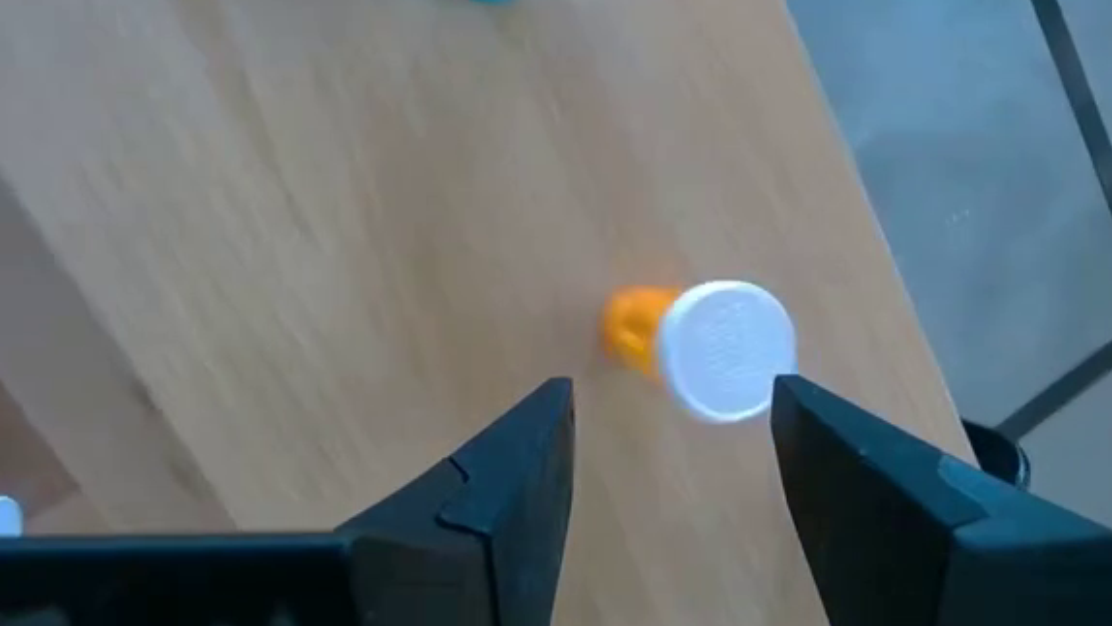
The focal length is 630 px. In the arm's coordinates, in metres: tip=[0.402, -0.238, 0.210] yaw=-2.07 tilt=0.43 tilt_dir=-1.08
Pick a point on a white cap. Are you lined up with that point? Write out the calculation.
White cap: at (725, 342)
Where the gripper would land: (679, 399)
Gap right in the image ≈ 0.009 m
Gap up in the image ≈ 0.010 m
Image right, in the arm's axes = (cos(yaw), sin(yaw)) = (cos(-2.07), sin(-2.07)) = (-0.479, -0.878)
Image up, in the arm's axes = (-sin(yaw), cos(yaw)) = (0.878, -0.479)
Move = gap right × image right + gap up × image up = 0.009 × (-0.479, -0.878) + 0.010 × (0.878, -0.479) = (0.004, -0.013) m
Target = tip + move = (0.402, -0.238) + (0.004, -0.013) = (0.406, -0.251) m
Length of the move = √(0.004² + (-0.013)²) = 0.014 m
Lined up (within 0.02 m)? 0.014 < 0.02, so yes
